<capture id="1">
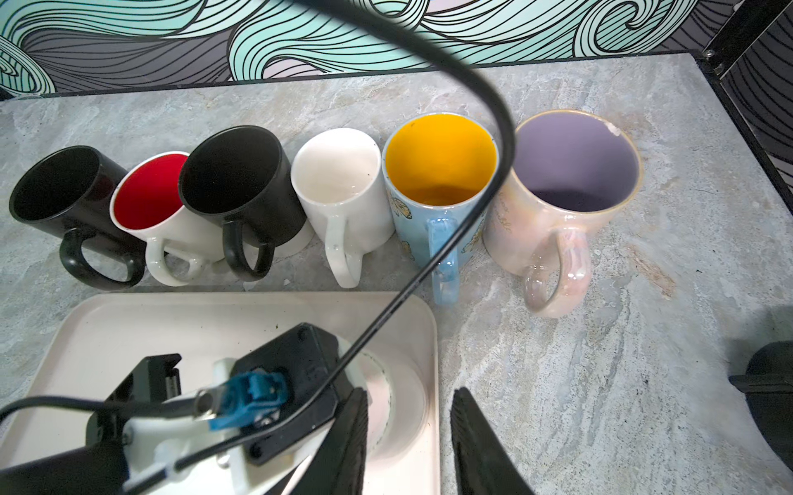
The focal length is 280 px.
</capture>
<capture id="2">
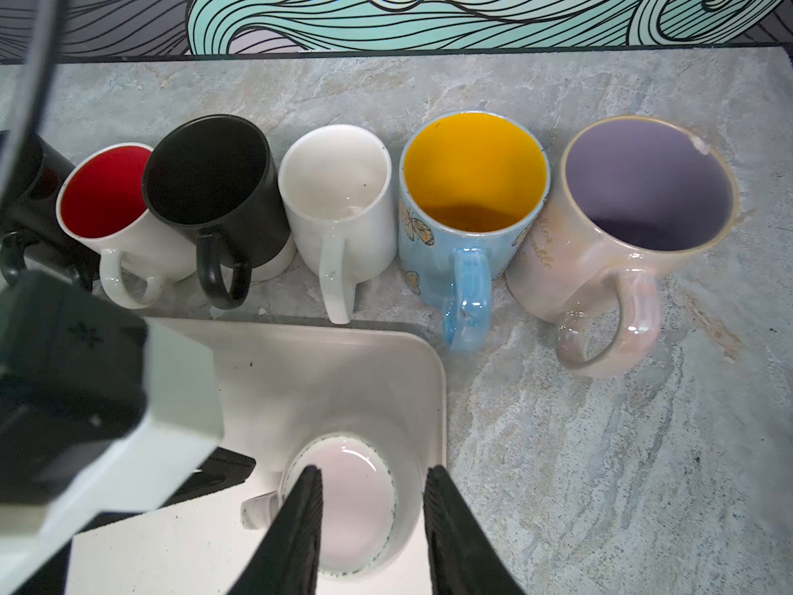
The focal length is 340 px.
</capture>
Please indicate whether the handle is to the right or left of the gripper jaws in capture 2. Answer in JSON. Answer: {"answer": "right"}
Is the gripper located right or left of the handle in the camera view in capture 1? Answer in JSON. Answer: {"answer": "right"}
